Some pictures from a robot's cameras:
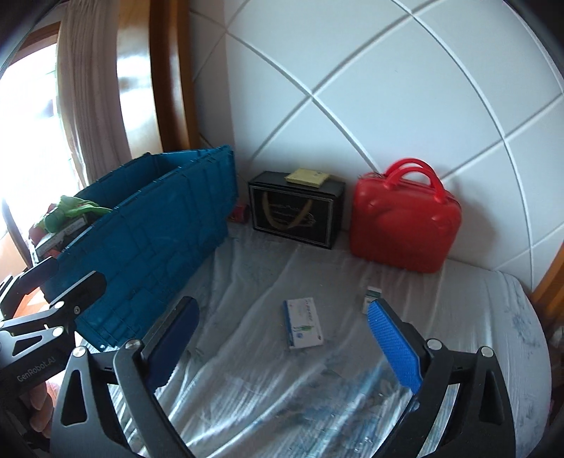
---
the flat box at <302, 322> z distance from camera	43 cm
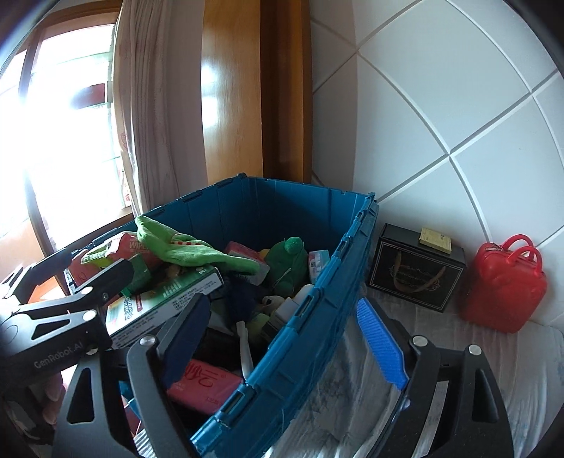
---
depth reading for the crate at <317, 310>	19 cm
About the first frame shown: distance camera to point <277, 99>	56 cm
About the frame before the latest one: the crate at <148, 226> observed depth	34 cm
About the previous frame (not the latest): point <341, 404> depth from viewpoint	29 cm
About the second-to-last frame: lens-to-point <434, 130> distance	41 cm
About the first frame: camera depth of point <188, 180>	42 cm
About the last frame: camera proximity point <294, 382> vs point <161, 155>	point <294, 382>
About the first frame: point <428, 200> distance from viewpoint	40 cm
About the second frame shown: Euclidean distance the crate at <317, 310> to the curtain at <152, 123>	132 cm
